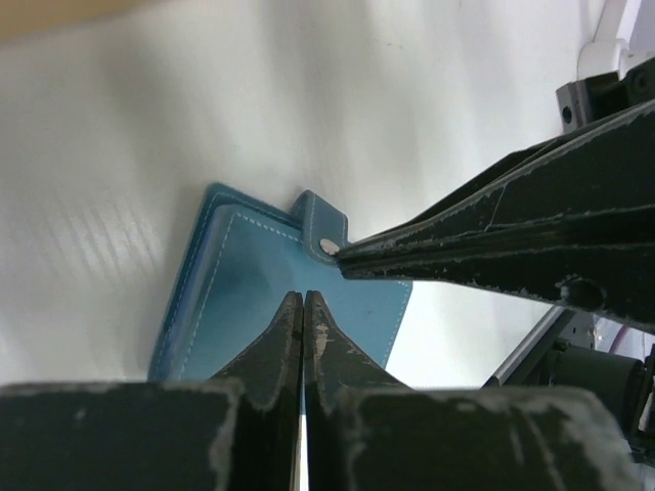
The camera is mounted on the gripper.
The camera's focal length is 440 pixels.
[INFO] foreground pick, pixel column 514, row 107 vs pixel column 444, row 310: pixel column 444, row 310
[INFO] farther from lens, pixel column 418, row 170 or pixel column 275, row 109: pixel column 418, row 170
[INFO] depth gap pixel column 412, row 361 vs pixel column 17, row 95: 13.8 centimetres
